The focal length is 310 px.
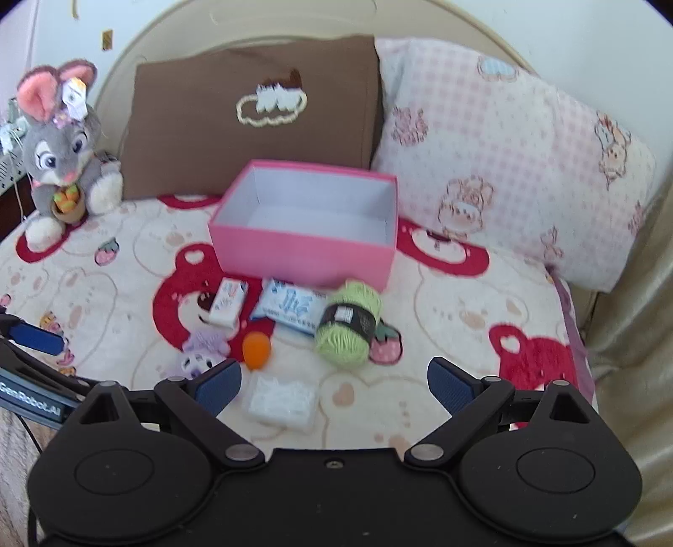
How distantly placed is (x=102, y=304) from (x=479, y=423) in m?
0.601

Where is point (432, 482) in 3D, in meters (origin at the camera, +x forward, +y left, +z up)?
(0.048, -0.018, -0.036)

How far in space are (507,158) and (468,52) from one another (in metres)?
0.216

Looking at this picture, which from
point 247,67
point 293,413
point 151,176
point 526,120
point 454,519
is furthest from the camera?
point 151,176

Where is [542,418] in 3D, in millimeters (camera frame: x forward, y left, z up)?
(62, -53, -32)

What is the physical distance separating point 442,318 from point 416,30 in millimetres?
564

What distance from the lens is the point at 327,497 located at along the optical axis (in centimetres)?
4.6

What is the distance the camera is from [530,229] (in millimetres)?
548

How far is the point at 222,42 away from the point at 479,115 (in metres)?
0.623

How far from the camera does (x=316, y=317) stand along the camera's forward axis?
0.470 meters

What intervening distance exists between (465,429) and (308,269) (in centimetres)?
43.5

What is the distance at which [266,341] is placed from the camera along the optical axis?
42.0 cm

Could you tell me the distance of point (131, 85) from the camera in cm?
67.8

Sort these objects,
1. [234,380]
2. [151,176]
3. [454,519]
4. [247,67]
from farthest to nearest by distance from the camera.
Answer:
[151,176] > [247,67] > [234,380] > [454,519]

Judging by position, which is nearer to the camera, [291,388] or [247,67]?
[291,388]

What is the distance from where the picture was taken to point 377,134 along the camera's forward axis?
1.927 feet

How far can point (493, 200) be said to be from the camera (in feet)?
1.783

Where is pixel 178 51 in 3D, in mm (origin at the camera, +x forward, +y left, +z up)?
(584, 423, 650)

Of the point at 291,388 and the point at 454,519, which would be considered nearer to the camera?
the point at 454,519

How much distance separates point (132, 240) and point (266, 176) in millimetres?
323

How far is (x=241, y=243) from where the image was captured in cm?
46.3

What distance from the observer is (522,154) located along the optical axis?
470 mm

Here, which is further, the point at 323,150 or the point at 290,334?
the point at 323,150
